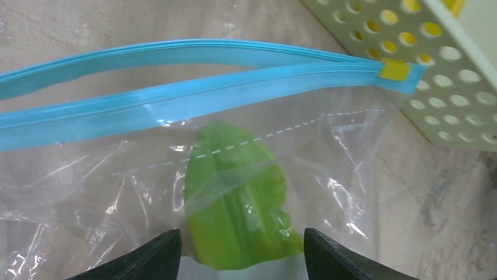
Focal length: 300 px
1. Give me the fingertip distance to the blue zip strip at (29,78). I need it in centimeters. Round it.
The distance from the fingertips to the blue zip strip at (29,78) is 11 cm.
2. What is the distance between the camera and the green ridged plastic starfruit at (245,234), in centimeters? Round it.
Seen from the camera, the green ridged plastic starfruit lies at a depth of 14 cm.
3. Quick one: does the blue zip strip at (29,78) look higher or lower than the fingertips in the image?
In the image, the blue zip strip at (29,78) appears higher than the fingertips.
